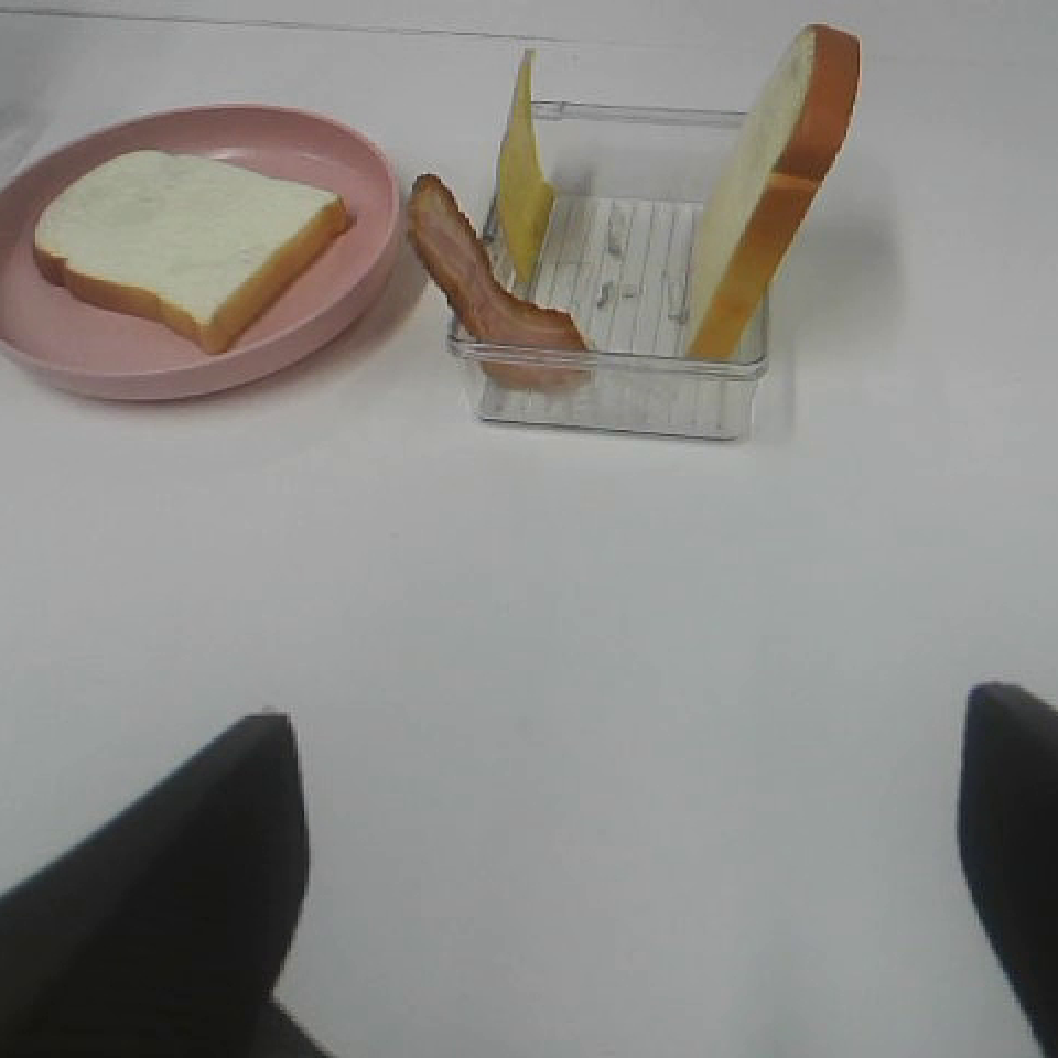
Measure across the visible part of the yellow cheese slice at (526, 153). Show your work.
Physical size ≈ 10.5 cm
Endpoints: (526, 51), (526, 281)
Size in pixels = 281 − 51 = 230 px
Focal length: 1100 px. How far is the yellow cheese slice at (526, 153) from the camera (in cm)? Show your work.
Distance = focal length × physical size / size in pixels = 1100 × 10.5 / 230 = 50.2 cm
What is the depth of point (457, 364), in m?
0.46
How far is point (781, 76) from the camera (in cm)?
46.0
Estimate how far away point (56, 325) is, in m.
0.51
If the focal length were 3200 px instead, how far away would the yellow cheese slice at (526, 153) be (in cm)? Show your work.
Distance = focal length × physical size / size in pixels = 3200 × 10.5 / 230 = 146.1 cm
